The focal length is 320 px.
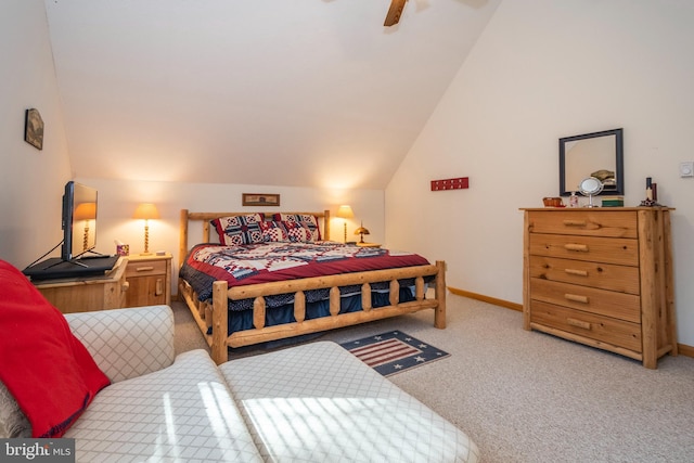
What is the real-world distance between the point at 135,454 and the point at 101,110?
3166mm

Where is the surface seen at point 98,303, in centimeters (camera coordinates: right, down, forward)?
(-131, 38, 170)

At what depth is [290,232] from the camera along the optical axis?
3947mm

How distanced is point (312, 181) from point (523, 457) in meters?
3.77

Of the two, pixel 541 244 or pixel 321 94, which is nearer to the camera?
pixel 541 244

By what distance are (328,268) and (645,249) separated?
2.08 meters

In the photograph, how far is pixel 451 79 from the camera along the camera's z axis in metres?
3.87

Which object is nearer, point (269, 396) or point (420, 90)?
point (269, 396)

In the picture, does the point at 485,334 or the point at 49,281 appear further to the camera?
the point at 485,334

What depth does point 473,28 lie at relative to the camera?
3.41 meters

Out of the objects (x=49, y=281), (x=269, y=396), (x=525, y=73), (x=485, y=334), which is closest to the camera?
(x=269, y=396)

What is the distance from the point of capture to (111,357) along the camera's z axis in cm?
115

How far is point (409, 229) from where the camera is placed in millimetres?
4703

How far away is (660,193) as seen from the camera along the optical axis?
235cm

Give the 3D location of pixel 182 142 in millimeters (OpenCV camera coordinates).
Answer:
(-1727, -935, 3387)

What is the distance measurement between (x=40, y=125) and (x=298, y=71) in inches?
79.7

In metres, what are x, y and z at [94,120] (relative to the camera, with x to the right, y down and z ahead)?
(-2.29, -1.01, 2.93)

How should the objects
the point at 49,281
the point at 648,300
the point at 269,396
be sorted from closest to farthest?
the point at 269,396
the point at 49,281
the point at 648,300

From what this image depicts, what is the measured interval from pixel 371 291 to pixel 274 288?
2.63 ft

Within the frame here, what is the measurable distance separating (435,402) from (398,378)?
0.95ft

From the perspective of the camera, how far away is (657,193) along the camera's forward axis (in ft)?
7.75

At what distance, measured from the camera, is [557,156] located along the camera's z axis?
2969 mm

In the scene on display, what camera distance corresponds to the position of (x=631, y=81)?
2486 millimetres
